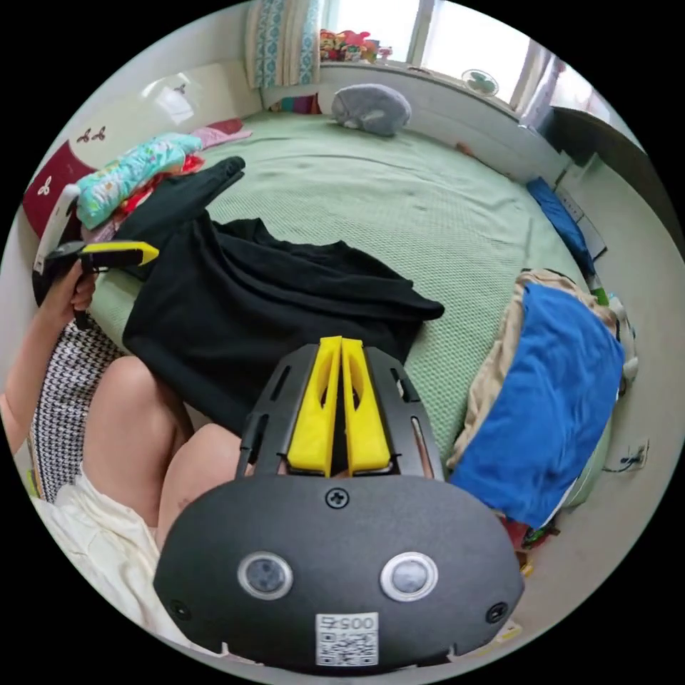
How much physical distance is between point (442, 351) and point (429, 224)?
0.265 metres

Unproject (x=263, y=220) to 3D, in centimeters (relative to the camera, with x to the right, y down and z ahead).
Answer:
(-15.0, -23.0, 30.8)

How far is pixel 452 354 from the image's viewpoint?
23.7 cm

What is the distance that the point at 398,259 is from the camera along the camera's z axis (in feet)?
0.940

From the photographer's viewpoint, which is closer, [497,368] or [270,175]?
[497,368]

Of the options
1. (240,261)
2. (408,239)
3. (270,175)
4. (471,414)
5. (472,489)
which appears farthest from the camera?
(270,175)

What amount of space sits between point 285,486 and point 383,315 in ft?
0.713

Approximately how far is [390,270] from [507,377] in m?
0.199

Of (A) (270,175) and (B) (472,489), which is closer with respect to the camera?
(B) (472,489)

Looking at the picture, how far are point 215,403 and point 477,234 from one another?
551 mm

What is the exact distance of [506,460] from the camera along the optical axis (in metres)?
0.116

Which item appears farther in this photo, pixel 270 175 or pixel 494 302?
pixel 270 175

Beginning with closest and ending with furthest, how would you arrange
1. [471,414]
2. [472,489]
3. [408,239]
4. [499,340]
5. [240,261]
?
1. [472,489]
2. [471,414]
3. [499,340]
4. [240,261]
5. [408,239]

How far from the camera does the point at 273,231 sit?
0.984 ft

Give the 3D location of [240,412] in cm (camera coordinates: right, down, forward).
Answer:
(-11.6, 7.4, 19.8)

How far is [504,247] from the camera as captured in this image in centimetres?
33.0

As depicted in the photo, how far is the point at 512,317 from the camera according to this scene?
216 millimetres

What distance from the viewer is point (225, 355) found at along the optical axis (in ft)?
0.716

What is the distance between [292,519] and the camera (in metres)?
0.039

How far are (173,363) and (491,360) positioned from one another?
16.63 inches

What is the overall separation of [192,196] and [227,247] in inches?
8.93

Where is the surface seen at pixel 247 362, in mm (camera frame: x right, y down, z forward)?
(-114, 20, 217)

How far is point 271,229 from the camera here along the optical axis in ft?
0.989
